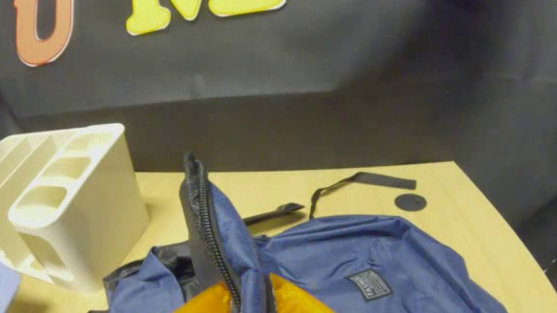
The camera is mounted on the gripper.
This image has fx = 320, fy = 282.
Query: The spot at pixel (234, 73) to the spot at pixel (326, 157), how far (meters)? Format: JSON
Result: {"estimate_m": 0.260}
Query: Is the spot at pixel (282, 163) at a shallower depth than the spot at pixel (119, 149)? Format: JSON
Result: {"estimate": false}
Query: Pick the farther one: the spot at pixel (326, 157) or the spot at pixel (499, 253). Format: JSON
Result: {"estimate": "spot at pixel (326, 157)"}
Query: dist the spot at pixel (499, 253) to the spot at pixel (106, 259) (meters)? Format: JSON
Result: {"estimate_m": 0.536}
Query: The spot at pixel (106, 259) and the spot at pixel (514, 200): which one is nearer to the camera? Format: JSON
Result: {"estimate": "spot at pixel (106, 259)"}
